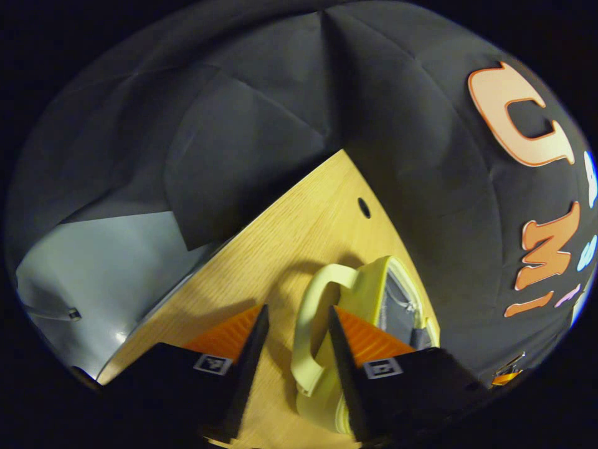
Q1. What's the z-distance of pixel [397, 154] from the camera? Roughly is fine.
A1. 433 mm

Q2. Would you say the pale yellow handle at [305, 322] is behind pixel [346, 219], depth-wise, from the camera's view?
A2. No

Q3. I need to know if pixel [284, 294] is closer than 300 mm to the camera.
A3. Yes

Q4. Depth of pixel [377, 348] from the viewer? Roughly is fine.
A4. 78 mm

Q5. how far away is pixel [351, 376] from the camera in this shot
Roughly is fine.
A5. 60 mm

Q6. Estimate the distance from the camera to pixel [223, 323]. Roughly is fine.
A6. 108 mm

